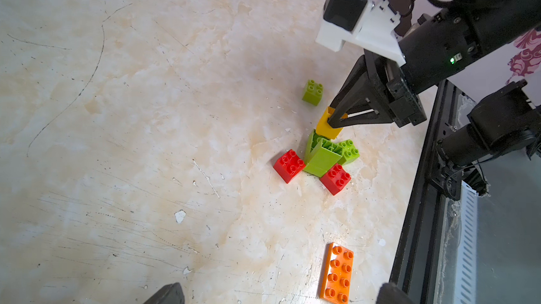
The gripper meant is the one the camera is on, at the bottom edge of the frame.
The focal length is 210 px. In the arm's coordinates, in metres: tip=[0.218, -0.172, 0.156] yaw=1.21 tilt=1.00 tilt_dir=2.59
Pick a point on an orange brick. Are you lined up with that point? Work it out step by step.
Orange brick: at (340, 256)
Going straight down, the gripper lands at: (235, 299)
Gap right in the picture ≈ 0.127 m
Gap up in the picture ≈ 0.046 m
Picture right, in the arm's axes = (cos(yaw), sin(yaw)) = (cos(1.21), sin(1.21)) = (0.353, 0.936)
Picture up, in the arm's axes = (-sin(yaw), cos(yaw)) = (-0.936, 0.353)
Move = gap right × picture right + gap up × picture up = 0.127 × (0.353, 0.936) + 0.046 × (-0.936, 0.353) = (0.002, 0.135) m
Goal = tip + move = (0.218, -0.172) + (0.002, 0.135) = (0.220, -0.037) m
Length of the move = √(0.002² + 0.135²) = 0.135 m
Lined up (within 0.02 m)? 0.135 ≥ 0.02, so no
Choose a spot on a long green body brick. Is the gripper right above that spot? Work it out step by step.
Long green body brick: at (323, 152)
Going straight down, the gripper lands at: (235, 299)
Gap right in the picture ≈ 0.094 m
Gap up in the picture ≈ 0.159 m
Picture right, in the arm's axes = (cos(yaw), sin(yaw)) = (cos(1.21), sin(1.21)) = (0.353, 0.936)
Picture up, in the arm's axes = (-sin(yaw), cos(yaw)) = (-0.936, 0.353)
Move = gap right × picture right + gap up × picture up = 0.094 × (0.353, 0.936) + 0.159 × (-0.936, 0.353) = (-0.116, 0.144) m
Goal = tip + move = (0.218, -0.172) + (-0.116, 0.144) = (0.102, -0.028) m
Length of the move = √((-0.116)² + 0.144²) = 0.185 m
Lined up (within 0.02 m)? 0.185 ≥ 0.02, so no
